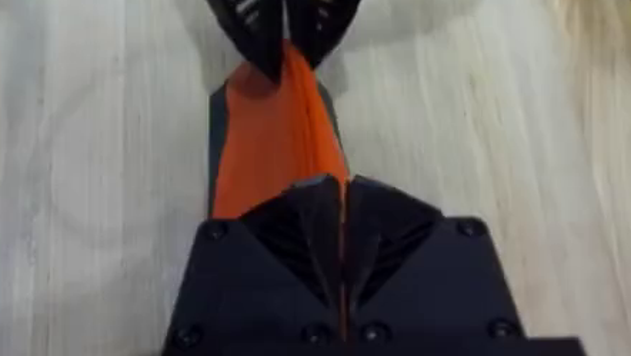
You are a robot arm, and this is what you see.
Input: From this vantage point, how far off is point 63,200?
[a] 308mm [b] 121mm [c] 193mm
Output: a
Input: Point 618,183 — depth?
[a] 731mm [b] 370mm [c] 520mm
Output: b
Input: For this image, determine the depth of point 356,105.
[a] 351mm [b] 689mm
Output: a
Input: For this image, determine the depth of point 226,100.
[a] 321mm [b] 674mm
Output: a
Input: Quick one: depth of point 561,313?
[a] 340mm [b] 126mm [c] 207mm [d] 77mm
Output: a
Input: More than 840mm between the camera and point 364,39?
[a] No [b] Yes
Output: a
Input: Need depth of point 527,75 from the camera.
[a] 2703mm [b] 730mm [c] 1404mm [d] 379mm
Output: d
